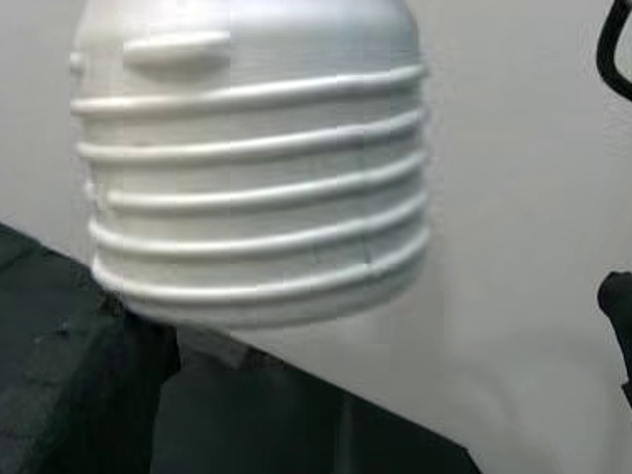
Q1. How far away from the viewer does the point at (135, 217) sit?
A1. Estimated at 8.4 cm.

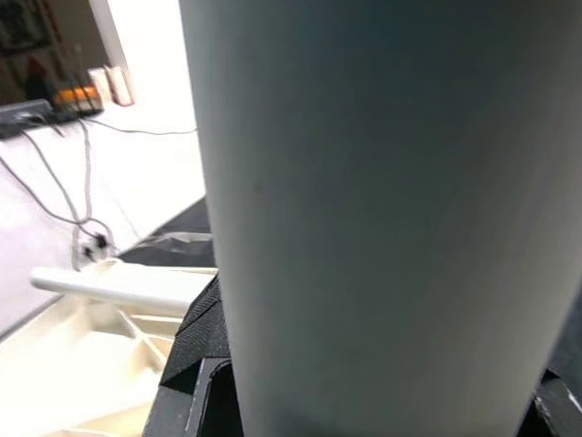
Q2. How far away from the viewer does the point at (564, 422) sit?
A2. Estimated at 5.9 cm.

